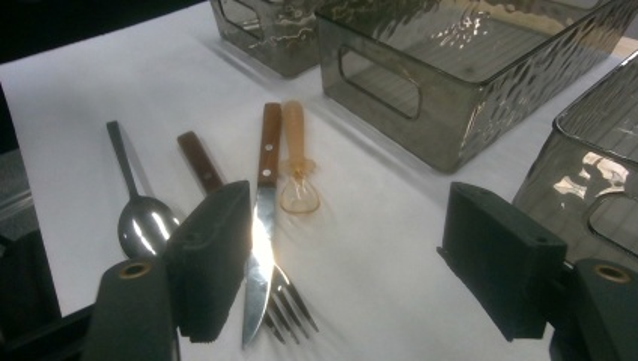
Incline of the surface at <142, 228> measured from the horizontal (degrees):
18°
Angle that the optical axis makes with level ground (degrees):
49°
